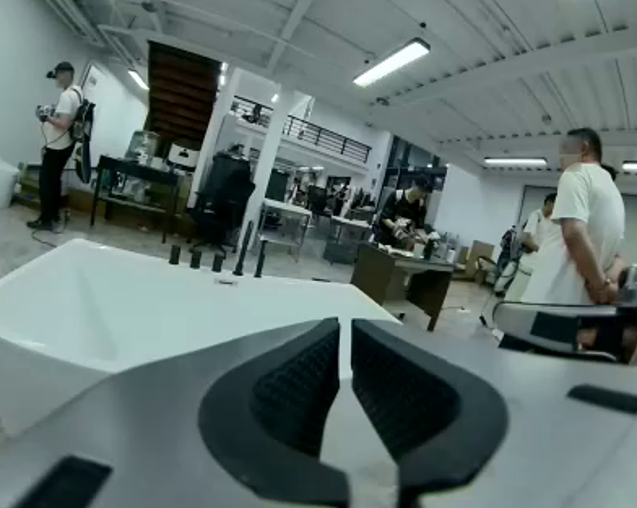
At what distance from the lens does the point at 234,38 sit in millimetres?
2572

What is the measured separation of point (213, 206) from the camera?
140.28 inches

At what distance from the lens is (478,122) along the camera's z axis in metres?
3.197

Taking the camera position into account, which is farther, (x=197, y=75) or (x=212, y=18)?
(x=197, y=75)

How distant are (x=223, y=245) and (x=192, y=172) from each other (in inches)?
62.61

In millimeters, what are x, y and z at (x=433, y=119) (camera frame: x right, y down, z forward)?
(2056, -2365, 3662)

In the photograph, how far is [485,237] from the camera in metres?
5.170

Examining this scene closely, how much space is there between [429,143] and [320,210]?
2830 mm

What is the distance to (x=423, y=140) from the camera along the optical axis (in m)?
4.444

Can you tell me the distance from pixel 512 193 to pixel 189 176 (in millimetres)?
6695

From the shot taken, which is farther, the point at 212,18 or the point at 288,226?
the point at 288,226

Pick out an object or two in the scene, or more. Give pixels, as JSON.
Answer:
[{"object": "tub", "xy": [91, 305]}]

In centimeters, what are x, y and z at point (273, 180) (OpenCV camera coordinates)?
(-78.2, -122.8, 405.7)

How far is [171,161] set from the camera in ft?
12.561

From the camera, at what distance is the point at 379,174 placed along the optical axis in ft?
19.137

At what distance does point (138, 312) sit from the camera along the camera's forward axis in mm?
731

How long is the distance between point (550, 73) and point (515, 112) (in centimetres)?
111.7

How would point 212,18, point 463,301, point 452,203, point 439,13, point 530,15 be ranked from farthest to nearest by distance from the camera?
point 452,203 > point 463,301 > point 212,18 > point 439,13 > point 530,15
